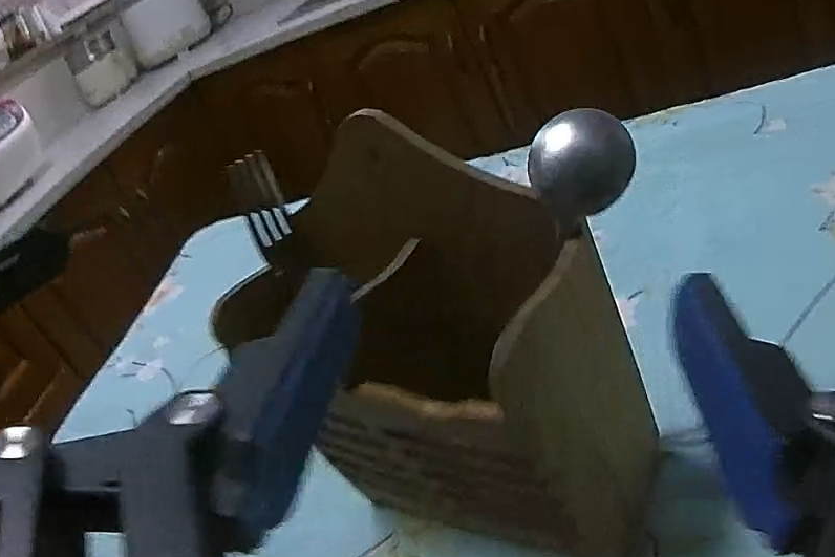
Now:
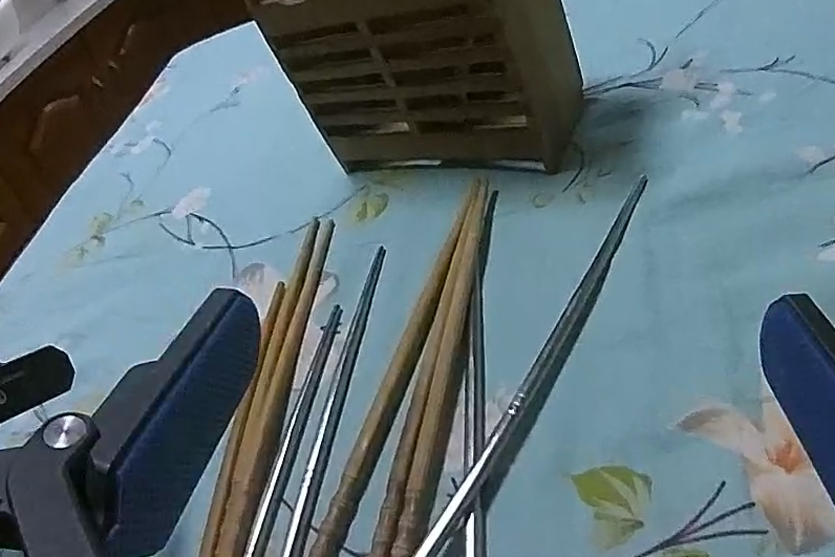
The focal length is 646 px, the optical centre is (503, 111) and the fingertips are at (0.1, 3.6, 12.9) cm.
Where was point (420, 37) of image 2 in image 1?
[449, 457]
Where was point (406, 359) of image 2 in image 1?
out of view
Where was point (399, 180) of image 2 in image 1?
[434, 538]
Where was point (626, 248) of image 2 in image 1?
out of view
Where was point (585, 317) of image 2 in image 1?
out of view
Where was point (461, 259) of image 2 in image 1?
out of view
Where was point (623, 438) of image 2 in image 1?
out of view
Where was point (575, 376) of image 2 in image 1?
out of view
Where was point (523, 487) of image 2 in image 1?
out of view
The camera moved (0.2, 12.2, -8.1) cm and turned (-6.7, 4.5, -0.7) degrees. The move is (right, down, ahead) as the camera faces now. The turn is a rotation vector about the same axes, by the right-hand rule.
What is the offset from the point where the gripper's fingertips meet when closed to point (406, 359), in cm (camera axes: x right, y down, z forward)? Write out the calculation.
Same point in image 1: out of view, so can't triangulate
Estimated depth: about 23.1 cm
Right of the camera: about -3.7 cm
Down from the camera: about 9.4 cm
Offset = (right, down, depth) - fingertips = (-3.7, 9.4, 23.1) - (0.1, 3.6, 12.9) = (-3.8, 5.8, 10.2) cm
Between the fingers? no
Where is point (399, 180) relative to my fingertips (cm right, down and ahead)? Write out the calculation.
Same point in image 1: (434, 538)
Lens distortion: too large to triangulate
Estimated depth: about 33.3 cm
Right of the camera = (x - centre x) * depth / focal length = (399 - 503) * 33.3 / 646 = -5.4 cm
Down from the camera = (y - centre y) * depth / focal length = (180 - 111) * 33.3 / 646 = 3.6 cm
Offset = (right, down, depth) - fingertips = (-5.4, 3.6, 33.3) - (0.1, 3.6, 12.9) = (-5.5, 0.0, 20.4) cm
Between the fingers? no
